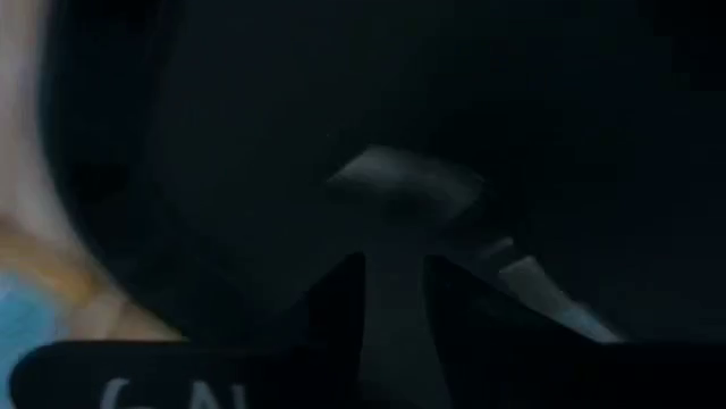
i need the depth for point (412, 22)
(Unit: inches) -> around 4.2 inches
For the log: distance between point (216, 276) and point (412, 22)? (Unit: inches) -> around 5.2 inches
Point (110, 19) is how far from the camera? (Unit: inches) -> around 4.9 inches
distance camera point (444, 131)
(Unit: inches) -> around 4.5 inches
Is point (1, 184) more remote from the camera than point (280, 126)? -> yes
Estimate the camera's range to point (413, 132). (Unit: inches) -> around 4.6 inches
